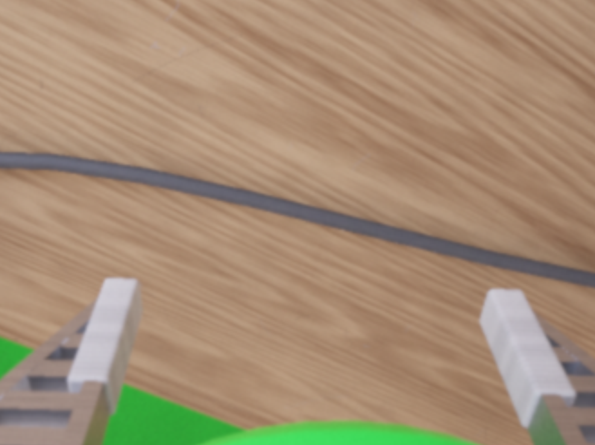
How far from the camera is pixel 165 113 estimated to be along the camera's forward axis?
0.671ft

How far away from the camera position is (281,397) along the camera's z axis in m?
0.295

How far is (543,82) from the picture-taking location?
20.2 cm

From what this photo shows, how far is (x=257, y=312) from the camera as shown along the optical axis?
262 mm

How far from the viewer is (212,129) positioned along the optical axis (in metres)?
0.209

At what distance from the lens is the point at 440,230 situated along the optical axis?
9.37 inches
